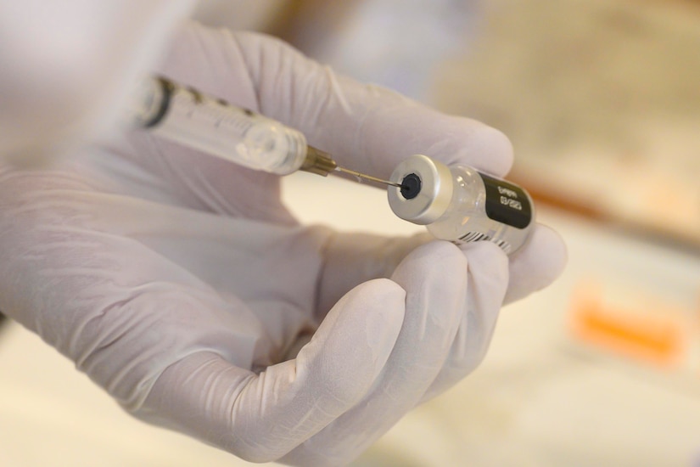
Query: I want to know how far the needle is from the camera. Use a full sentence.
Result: The depth of the needle is 17.9 centimeters.
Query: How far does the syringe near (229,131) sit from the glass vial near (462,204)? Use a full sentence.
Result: The glass vial near (462,204) and the syringe near (229,131) sit about 4.8 centimeters from each other.
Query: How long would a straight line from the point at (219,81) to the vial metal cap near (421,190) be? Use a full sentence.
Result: The actual distance between the point at (219,81) and the vial metal cap near (421,190) is close to 6.9 centimeters.
